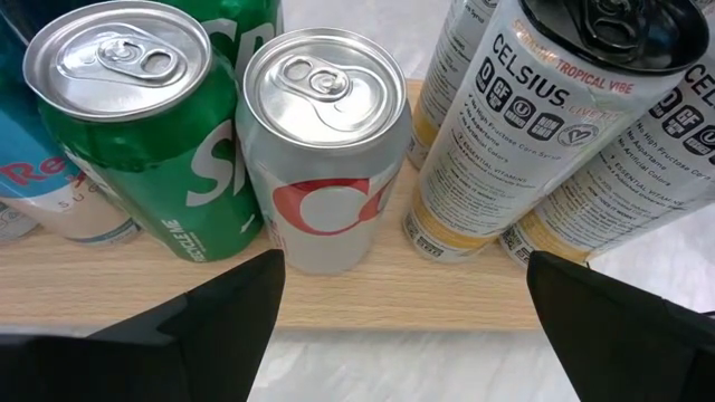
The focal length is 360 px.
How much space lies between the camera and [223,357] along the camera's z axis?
0.07 m

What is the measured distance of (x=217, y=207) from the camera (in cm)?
16.2

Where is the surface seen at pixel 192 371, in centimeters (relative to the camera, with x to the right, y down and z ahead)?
(-3.0, 2.9, 6.3)

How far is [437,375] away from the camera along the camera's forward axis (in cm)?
23.9

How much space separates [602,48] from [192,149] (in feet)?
0.43

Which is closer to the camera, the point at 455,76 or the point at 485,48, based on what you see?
the point at 485,48

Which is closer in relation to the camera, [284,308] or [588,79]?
[588,79]

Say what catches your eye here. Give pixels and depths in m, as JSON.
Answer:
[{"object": "green can", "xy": [140, 128], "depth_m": 0.116}]

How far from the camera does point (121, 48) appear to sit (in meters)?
0.12

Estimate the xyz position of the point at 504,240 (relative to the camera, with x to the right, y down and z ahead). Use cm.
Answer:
(9.3, 2.3, 23.5)

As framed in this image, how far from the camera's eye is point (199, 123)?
126 mm

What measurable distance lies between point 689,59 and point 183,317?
140mm

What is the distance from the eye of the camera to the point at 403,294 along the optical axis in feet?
0.71

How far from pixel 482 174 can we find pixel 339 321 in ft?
0.38

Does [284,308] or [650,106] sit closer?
[650,106]

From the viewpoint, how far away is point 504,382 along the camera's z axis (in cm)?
24.2

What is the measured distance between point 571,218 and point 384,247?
104 mm

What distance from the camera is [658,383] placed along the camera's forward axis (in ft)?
0.20
